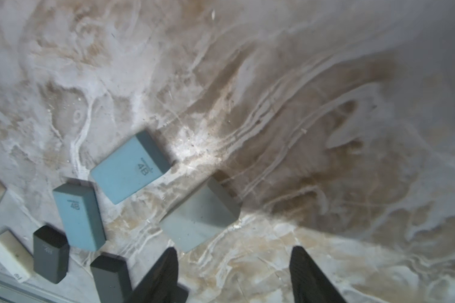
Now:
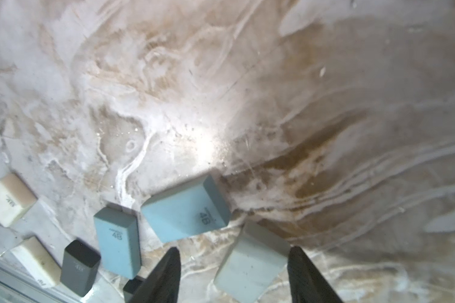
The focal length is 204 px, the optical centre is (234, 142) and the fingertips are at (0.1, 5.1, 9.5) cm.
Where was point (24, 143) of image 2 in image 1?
out of view
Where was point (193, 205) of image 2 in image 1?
[132, 158]
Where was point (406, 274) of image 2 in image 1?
[324, 195]
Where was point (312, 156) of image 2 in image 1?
[223, 94]
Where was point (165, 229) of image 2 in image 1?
[114, 189]
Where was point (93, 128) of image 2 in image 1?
[43, 105]
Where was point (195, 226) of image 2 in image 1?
[137, 179]
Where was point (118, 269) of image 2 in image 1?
[82, 242]
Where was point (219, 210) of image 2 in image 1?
[154, 159]
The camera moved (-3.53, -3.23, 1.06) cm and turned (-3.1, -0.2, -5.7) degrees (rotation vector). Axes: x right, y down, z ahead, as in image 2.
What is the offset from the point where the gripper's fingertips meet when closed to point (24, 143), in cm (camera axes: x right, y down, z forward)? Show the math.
In image 1: out of view, so can't triangulate
Depth by eye ≈ 13.5 cm
Right of the camera = (x - centre x) · depth / focal length = (24 - 234) · 13.5 / 204 = -13.9 cm
Down from the camera = (y - centre y) · depth / focal length = (143 - 142) · 13.5 / 204 = 0.1 cm
From the fingertips = (right, down, depth) - fingertips = (-13.9, 0.1, 13.5) - (0.1, 5.1, 9.5) = (-14.0, -5.0, 4.0) cm
Between the fingers? no
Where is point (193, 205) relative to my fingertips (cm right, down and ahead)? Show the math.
In image 1: (132, 158)
Lens distortion: small
Without the rotation = (132, 158) rotated by (3.1, 0.2, 5.7) degrees = (132, 137)
Disparity in y = 137 - 205 = -68 px
Pixels from centre = 137 - 142 = -5 px
Depth = (focal length · move down - pixels from centre · move ahead) / disparity = (204 · (-3.23) - (-5) · 1.06) / (-68) = (-658.92 - (-5.3)) / (-68) = -653.62 / (-68) = 9.6 cm
Right of the camera ≈ -1.9 cm
Down from the camera ≈ 2.8 cm
From the fingertips = (right, down, depth) - fingertips = (-1.9, 2.8, 9.6) - (0.1, 5.1, 9.5) = (-2.0, -2.3, 0.1) cm
Between the fingers? no
